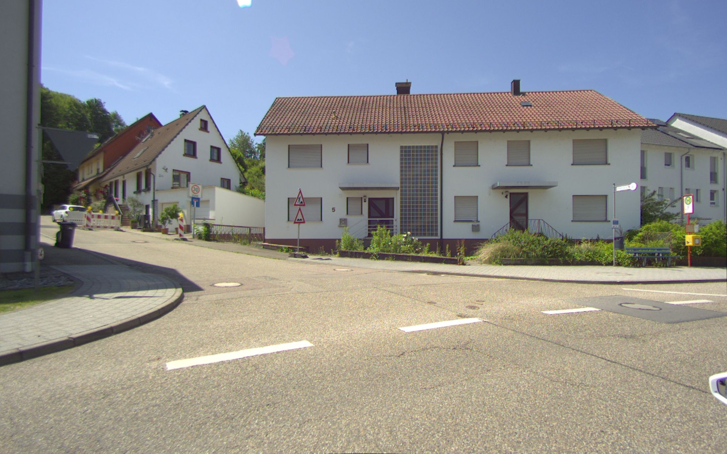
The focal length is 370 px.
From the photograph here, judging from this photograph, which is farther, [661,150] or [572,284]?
[661,150]

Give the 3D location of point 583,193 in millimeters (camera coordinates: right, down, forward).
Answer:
(11184, -1808, 19188)

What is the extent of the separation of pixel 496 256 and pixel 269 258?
9.28m

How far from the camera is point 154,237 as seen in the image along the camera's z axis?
20896 millimetres

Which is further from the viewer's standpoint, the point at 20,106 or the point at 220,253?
the point at 220,253

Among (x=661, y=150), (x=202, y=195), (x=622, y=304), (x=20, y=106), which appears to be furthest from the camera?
(x=661, y=150)

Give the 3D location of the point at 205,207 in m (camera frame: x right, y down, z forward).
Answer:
(-10.95, -1.47, 25.33)

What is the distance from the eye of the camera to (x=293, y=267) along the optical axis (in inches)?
493

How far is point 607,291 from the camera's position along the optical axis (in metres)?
9.18

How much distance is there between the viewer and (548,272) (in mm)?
12018

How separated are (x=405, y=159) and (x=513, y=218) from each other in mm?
6308

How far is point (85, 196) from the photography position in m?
36.8

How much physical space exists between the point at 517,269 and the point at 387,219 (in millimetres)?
8243

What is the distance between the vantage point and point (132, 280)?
7.97 metres

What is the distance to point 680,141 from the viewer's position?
101 feet

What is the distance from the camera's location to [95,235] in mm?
19132

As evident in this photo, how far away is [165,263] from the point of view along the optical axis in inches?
456

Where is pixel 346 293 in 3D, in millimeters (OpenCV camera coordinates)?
(-430, 1305, 7947)

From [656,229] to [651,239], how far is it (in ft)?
4.11

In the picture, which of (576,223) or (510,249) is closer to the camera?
(510,249)

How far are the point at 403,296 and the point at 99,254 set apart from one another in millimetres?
11286

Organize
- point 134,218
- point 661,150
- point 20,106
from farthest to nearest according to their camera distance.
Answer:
point 661,150 → point 134,218 → point 20,106

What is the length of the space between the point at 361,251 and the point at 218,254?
6.08 m
